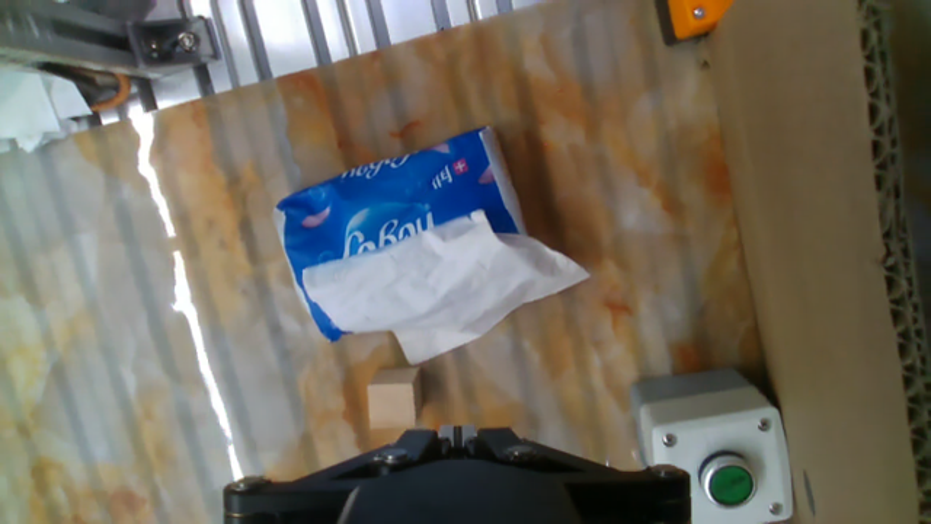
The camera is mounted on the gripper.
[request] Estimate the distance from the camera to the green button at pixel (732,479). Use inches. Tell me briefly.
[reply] About 14 inches from the camera.
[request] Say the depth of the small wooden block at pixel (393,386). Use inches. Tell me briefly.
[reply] Looks like 17 inches.
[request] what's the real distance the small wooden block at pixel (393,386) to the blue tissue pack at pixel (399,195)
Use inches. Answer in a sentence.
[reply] My estimate is 5 inches.
